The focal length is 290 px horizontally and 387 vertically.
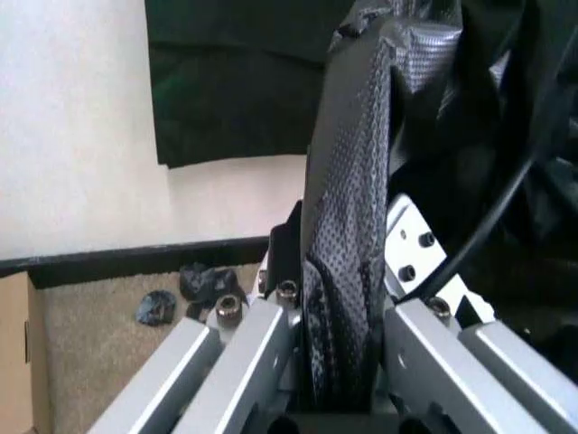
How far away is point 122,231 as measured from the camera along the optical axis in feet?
1.55

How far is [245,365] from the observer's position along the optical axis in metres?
0.07

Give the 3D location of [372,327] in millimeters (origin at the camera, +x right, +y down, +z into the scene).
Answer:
(23, 22, 79)

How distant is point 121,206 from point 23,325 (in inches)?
6.58

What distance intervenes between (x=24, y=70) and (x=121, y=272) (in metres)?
0.27

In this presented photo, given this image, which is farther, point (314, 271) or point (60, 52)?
point (60, 52)

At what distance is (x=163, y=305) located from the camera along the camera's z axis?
0.51 m

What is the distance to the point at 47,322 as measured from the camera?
1.469 feet

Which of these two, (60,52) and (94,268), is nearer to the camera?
(60,52)

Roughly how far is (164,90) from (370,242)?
315 millimetres

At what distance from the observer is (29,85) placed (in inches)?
12.75

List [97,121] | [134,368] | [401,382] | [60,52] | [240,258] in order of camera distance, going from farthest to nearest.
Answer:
1. [240,258]
2. [134,368]
3. [97,121]
4. [60,52]
5. [401,382]

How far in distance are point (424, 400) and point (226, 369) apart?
0.158ft

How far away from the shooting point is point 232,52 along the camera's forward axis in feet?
1.08

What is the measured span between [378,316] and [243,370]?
4.0 cm

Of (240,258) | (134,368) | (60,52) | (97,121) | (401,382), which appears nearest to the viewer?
(401,382)

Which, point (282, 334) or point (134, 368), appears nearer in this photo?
point (282, 334)

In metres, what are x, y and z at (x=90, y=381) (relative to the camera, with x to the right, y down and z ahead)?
(-0.285, 0.174, 0.417)

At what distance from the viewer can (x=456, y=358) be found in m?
0.06

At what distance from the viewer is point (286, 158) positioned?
48.7 centimetres

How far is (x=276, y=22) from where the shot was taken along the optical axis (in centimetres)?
32.8

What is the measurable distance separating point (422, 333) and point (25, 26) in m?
0.41

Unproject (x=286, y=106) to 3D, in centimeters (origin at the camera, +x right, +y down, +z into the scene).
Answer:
(-0.1, -11.3, 38.7)
